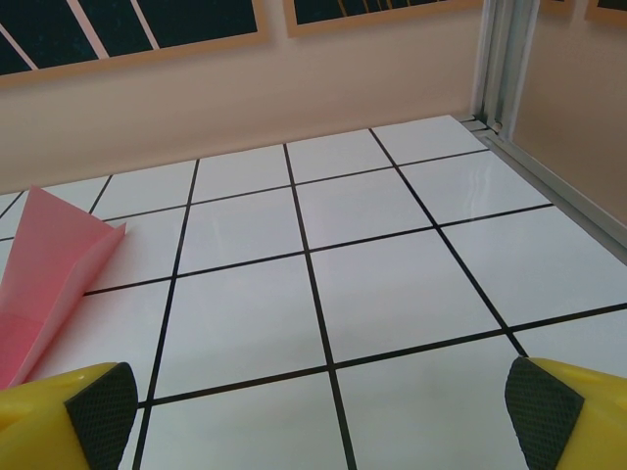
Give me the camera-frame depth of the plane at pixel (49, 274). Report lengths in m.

The plane at pixel (49, 274) sits about 0.273 metres away.

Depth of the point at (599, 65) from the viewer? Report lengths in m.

It's 0.326 metres away.

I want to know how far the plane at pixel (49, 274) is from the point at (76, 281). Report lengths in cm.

Estimated: 2.4 centimetres.

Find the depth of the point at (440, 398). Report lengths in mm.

It's about 191 millimetres away.

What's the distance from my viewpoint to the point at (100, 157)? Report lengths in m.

0.450 metres.

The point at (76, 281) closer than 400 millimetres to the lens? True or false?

True

